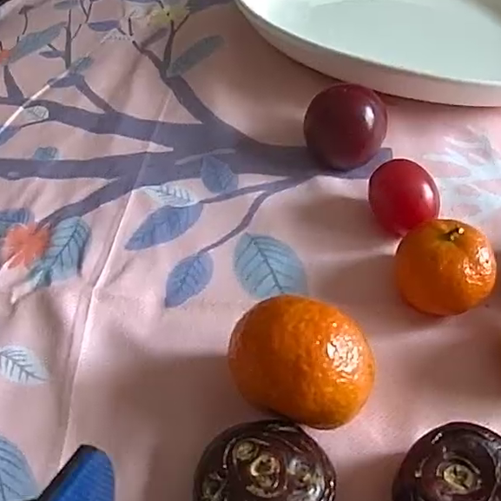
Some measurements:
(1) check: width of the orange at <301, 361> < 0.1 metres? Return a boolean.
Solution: True
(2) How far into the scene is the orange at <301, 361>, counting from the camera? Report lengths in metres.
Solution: 0.143
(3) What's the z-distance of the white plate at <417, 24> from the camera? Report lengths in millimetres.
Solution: 358
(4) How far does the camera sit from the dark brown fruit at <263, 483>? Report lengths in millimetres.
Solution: 138
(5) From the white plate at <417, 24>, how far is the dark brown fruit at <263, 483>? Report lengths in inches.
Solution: 13.6
